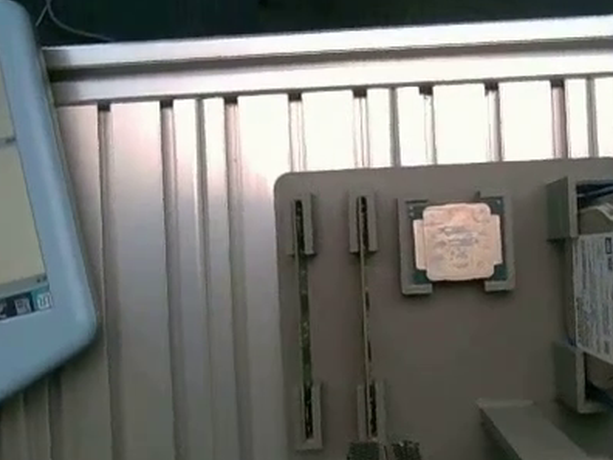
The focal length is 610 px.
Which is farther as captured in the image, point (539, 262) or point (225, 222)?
point (225, 222)

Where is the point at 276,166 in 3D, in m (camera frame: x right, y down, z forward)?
(-0.018, -0.038, 0.376)

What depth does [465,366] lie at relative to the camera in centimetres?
35.1

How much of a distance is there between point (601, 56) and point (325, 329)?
0.234m

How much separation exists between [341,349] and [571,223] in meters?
0.147

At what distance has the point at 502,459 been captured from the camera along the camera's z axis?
347 mm

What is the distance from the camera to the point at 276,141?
1.238 ft

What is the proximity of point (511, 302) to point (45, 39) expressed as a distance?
1209mm

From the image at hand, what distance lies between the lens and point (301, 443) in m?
0.338

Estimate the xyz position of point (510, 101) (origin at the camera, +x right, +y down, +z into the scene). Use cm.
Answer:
(12.3, -7.8, 36.4)

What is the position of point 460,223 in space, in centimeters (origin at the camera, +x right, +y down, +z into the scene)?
(8.7, -0.3, 34.2)

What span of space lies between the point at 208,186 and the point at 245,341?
9.7 centimetres

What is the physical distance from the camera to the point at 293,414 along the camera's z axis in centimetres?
36.2

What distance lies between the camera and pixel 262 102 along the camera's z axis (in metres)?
0.380

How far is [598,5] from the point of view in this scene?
3.801 ft

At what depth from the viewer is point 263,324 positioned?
37.0cm

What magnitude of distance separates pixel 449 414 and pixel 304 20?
101.1 cm

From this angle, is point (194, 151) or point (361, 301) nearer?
point (361, 301)

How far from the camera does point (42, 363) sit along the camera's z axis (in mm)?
348

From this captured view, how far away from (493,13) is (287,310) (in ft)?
3.307
